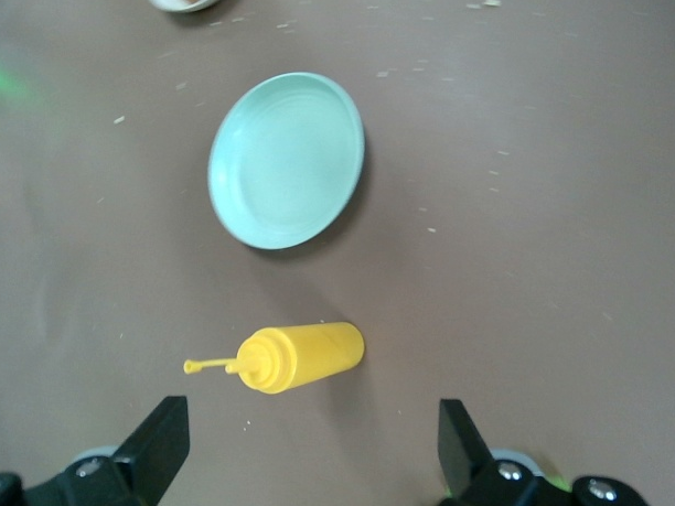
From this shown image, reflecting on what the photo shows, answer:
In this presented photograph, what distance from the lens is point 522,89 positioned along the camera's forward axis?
387mm

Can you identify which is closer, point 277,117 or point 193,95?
point 277,117

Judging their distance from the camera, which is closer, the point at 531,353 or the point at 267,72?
the point at 531,353

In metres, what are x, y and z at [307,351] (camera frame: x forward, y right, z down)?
(0.333, -0.024, 0.076)

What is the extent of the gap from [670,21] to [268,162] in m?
0.396

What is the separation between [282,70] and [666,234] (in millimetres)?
428

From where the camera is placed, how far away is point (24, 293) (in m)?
0.701

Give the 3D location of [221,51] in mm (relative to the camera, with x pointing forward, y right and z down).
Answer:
(565, -154, -268)

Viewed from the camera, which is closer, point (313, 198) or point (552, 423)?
point (552, 423)

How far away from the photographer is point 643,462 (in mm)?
318

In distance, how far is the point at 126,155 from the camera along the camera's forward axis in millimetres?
626

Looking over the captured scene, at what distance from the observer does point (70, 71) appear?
0.715 meters

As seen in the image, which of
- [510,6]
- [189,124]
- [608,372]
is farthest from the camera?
[189,124]

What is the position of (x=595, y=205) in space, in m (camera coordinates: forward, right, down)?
(0.351, 0.216, -0.040)

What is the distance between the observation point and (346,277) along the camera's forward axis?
447 millimetres

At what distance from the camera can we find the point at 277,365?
303 millimetres

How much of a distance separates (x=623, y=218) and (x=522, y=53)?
0.580 feet

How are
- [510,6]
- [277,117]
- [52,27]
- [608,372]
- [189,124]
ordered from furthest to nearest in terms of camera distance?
1. [52,27]
2. [189,124]
3. [277,117]
4. [510,6]
5. [608,372]

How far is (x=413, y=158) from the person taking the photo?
42.8 cm

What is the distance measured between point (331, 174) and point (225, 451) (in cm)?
33.8

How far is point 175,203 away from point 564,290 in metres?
0.471

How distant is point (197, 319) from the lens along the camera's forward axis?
0.532m

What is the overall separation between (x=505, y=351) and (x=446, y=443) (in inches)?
10.28
